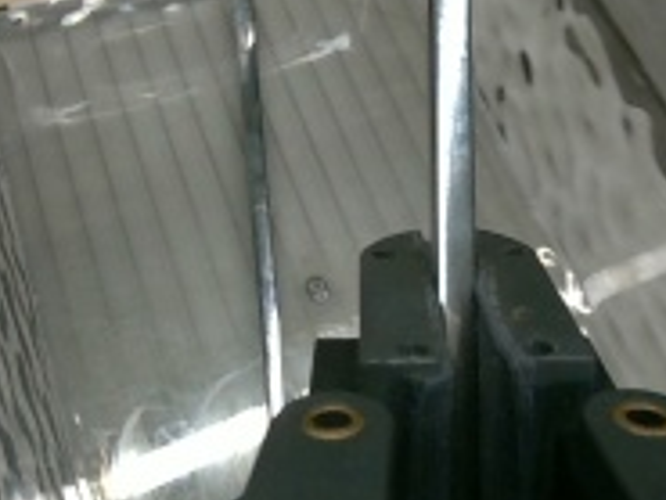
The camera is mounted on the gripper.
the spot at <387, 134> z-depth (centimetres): 25
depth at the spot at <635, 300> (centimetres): 20
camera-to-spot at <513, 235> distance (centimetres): 24
